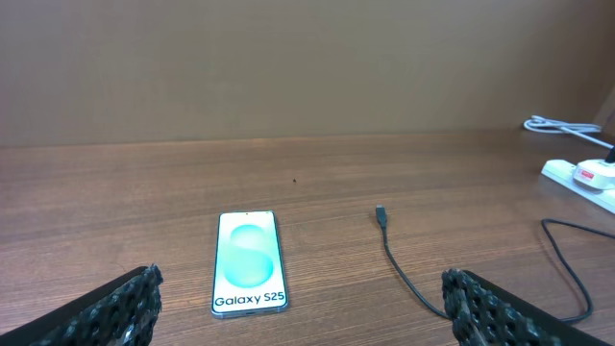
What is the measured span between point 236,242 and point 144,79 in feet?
1.159

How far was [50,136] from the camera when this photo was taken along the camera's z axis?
1.732ft

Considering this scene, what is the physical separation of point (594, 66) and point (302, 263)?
0.915m

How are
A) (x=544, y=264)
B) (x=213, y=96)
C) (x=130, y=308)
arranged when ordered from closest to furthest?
(x=130, y=308)
(x=544, y=264)
(x=213, y=96)

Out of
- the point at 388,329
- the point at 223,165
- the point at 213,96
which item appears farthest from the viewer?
the point at 213,96

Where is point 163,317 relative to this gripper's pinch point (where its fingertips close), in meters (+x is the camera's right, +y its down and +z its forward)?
(-0.126, 0.093, 0.177)

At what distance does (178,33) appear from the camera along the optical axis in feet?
1.650

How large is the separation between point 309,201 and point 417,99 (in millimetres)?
391

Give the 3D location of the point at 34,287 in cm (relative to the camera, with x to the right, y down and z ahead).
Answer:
(-25.6, 10.7, 28.8)

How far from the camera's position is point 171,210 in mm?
404

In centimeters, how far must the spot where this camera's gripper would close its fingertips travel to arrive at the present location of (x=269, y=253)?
25.4

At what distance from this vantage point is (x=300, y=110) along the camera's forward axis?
2.048 feet

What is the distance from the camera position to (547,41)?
696 millimetres

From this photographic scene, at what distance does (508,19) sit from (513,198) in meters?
0.403

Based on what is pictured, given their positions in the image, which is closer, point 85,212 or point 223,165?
point 85,212

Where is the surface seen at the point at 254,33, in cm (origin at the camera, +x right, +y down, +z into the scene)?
(-9.3, -24.2, 53.3)

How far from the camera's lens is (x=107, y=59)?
19.46 inches

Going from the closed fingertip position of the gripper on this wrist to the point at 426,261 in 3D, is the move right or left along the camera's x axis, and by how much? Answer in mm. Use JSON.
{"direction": "right", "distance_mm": 136}

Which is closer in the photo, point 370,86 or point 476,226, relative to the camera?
point 476,226

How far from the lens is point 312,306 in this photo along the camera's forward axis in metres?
0.294

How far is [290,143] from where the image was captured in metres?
0.616

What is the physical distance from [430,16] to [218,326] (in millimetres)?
631

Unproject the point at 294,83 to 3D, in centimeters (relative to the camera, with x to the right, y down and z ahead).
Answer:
(-2.6, -17.3, 59.4)

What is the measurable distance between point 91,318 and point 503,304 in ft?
0.311

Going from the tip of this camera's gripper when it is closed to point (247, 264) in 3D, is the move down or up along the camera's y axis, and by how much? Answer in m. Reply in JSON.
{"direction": "down", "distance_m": 0.061}

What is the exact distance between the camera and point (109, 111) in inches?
20.99

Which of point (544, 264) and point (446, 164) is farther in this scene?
point (446, 164)
